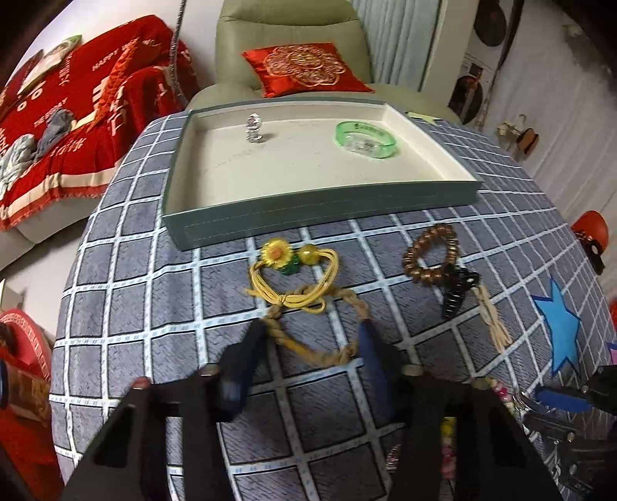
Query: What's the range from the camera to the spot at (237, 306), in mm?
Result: 135 millimeters
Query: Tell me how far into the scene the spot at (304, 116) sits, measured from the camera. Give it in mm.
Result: 287 millimeters
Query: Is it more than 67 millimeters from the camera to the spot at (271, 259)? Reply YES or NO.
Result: YES
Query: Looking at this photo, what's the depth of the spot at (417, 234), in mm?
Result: 182 millimeters
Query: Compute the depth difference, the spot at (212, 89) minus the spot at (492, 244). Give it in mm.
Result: 371 millimeters
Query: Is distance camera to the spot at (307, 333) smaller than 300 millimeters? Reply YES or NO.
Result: YES
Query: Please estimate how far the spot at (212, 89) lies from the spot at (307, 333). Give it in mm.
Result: 798 millimeters
